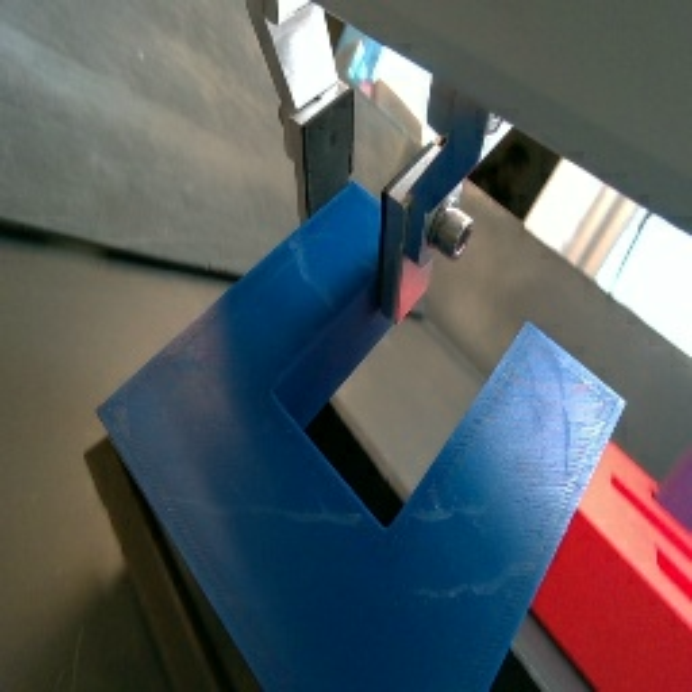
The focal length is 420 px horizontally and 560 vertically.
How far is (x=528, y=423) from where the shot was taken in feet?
0.351

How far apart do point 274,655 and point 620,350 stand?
0.518 m

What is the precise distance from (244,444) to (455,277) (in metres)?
0.514

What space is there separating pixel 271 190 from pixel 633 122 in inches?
12.85

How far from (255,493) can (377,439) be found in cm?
18.4

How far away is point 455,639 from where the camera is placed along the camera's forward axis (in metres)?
0.084

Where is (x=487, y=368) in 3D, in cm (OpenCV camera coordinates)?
(19.0, 2.2, 53.5)

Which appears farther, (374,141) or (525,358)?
(374,141)

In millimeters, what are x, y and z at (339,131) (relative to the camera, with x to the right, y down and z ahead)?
(0, -53, 139)

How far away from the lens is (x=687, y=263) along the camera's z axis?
0.570 metres

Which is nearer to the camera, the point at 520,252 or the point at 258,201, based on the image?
the point at 258,201

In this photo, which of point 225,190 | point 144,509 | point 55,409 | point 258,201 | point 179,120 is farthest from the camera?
point 258,201

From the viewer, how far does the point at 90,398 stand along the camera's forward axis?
0.166 m

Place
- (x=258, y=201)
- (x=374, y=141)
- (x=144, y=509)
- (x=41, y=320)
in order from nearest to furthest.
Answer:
(x=144, y=509) < (x=41, y=320) < (x=258, y=201) < (x=374, y=141)

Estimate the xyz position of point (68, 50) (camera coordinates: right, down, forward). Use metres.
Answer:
(-0.151, -0.124, 0.234)

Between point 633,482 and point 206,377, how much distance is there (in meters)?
0.361

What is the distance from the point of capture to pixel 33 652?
0.335 feet

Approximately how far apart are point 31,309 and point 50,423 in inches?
2.20

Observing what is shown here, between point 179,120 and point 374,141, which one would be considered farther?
point 374,141

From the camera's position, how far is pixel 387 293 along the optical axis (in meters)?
0.130

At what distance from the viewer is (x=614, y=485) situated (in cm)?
31.5

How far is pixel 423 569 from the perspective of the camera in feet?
0.295

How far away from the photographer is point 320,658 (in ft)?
0.269
